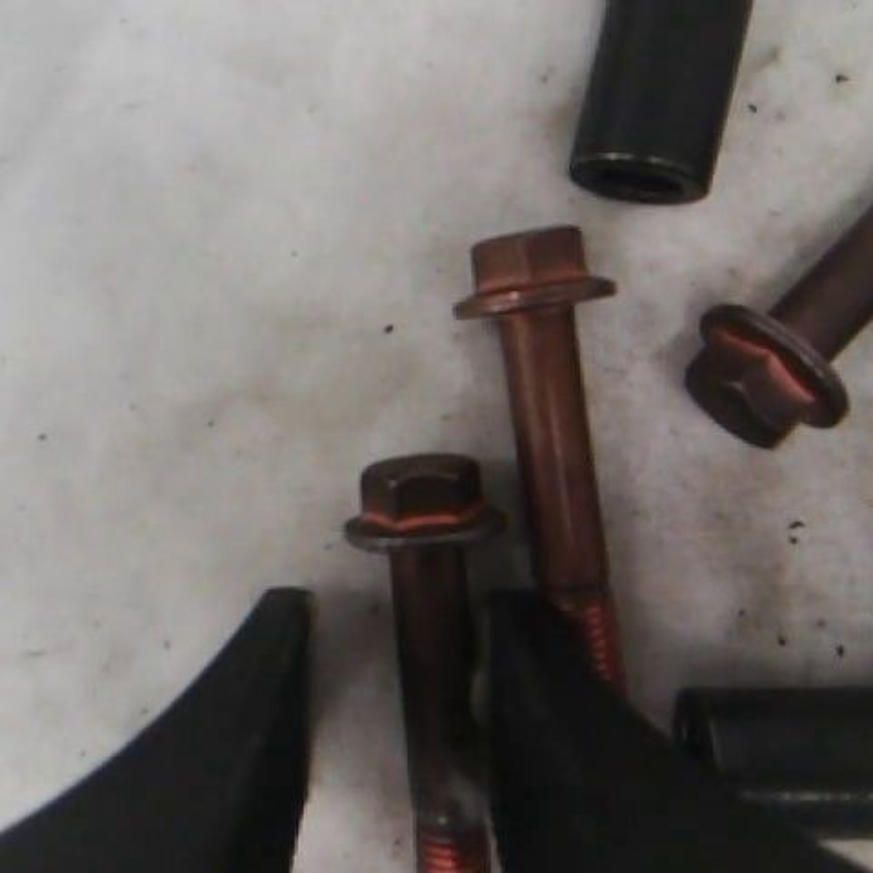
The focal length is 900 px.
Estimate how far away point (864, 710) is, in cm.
11.0
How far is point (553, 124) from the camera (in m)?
0.121
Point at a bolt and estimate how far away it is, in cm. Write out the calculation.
Location: (424, 548)
Opposite edges: (412, 808), (427, 455)
Size in pixels = √((427 - 412)² + (808 - 455)²) = 353 px
True size ≈ 4.6 cm
Depth = focal length · true size / size in pixels = 900 · 4.6 / 353 = 11.7 cm
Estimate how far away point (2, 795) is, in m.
0.124
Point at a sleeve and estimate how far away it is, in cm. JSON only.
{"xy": [668, 93], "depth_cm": 10.6}
